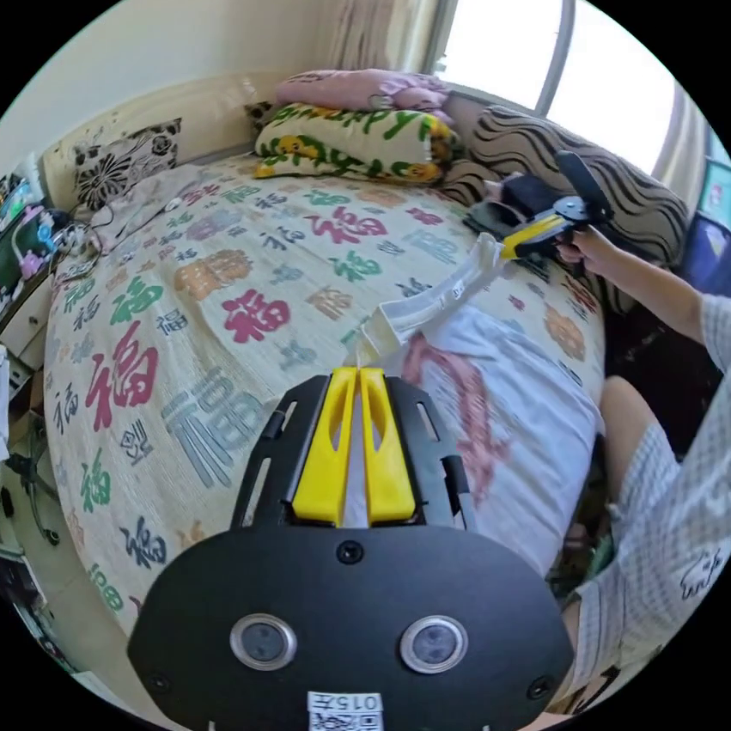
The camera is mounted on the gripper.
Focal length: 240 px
Query: distance from camera to the point at (464, 374)? No need to be exact. Answer in a sentence.
Result: Measured from the camera, the point at (464, 374) is 21 in away.
Query: what is distance of the point at (329, 179) to the camera
No need to be exact. Answer in a sentence.
Result: Measured from the camera, the point at (329, 179) is 43 in away.
Query: Depth estimate for the point at (191, 490), please. No need to be exact. Answer in a sentence.
Result: The distance from the camera to the point at (191, 490) is 13 in.
